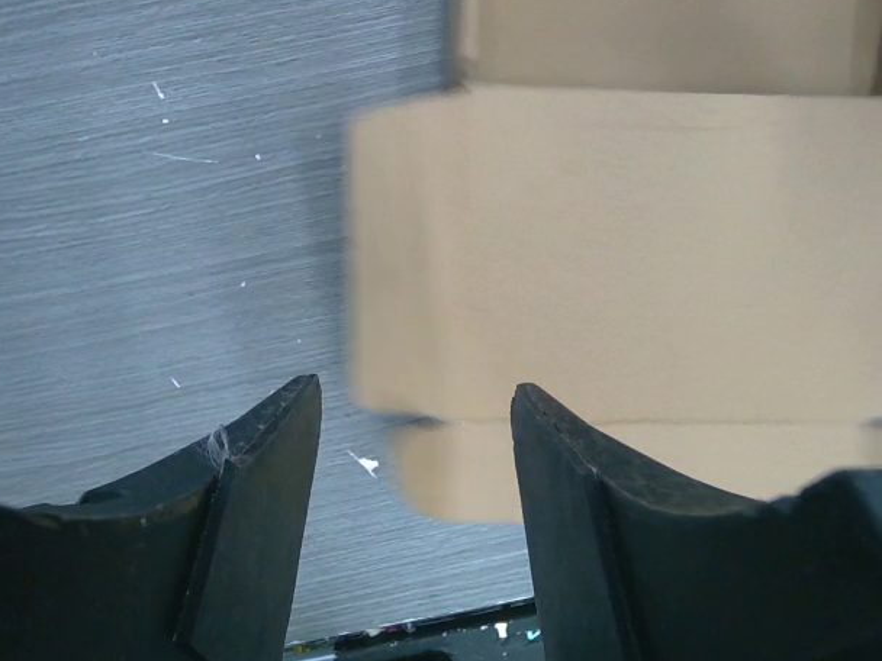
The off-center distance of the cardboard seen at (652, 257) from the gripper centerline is 13 cm to the right.
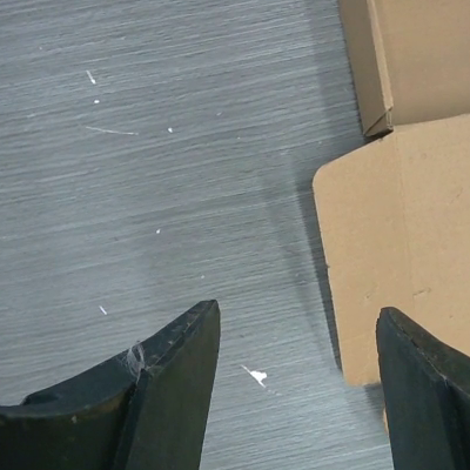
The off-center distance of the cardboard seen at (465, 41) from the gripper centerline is 12 cm to the right.
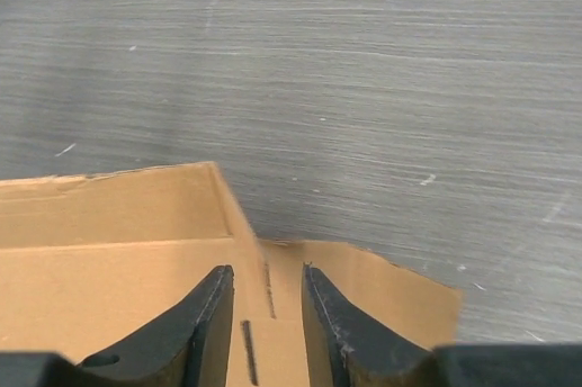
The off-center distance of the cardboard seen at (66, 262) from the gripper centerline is 12 cm to the left.
